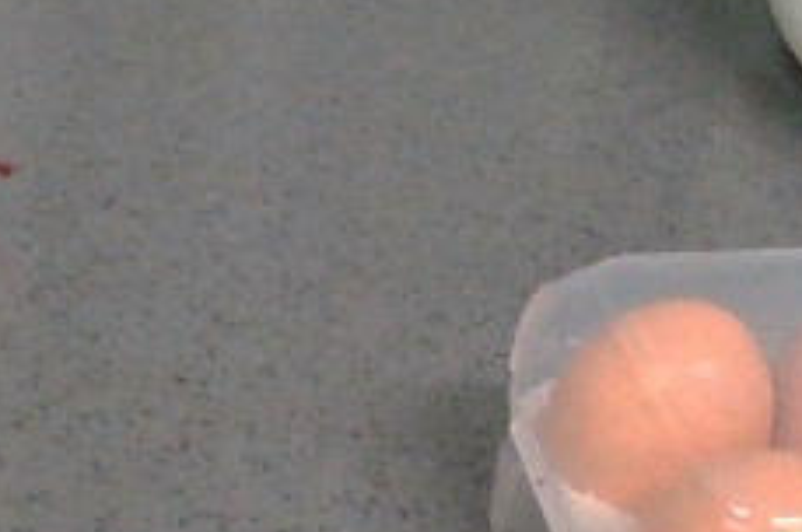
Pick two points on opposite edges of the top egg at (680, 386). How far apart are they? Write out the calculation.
Actual size ≈ 4.5 cm
Opposite edges: (545, 450), (757, 350)
Size in the image = sqrt((757 - 545)^2 + (450 - 350)^2) = 234 px
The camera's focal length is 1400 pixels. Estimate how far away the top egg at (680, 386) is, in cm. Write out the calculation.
Depth = focal length * actual size / size in the image = 1400 * 4.5 / 234 = 26.9 cm
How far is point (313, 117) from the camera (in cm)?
48.7
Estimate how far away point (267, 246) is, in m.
0.408
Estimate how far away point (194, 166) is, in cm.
45.0
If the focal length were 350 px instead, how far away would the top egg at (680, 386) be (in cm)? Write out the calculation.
Depth = focal length * actual size / size in the image = 350 * 4.5 / 234 = 6.7 cm
